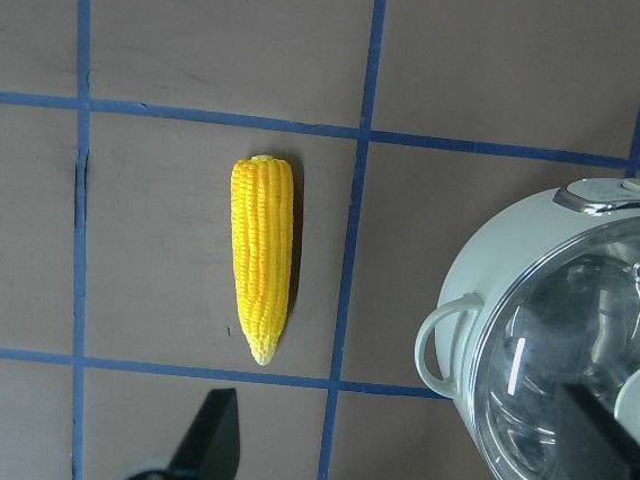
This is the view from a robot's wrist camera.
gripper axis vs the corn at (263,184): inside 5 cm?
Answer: No
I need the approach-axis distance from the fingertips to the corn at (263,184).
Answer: Approximately 26.2 cm
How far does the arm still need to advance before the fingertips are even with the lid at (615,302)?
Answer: Approximately 27.3 cm
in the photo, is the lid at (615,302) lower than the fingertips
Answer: No
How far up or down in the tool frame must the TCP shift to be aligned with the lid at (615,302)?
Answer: 4.8 cm down
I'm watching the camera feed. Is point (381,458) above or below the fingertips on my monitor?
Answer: Below
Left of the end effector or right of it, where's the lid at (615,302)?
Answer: Right
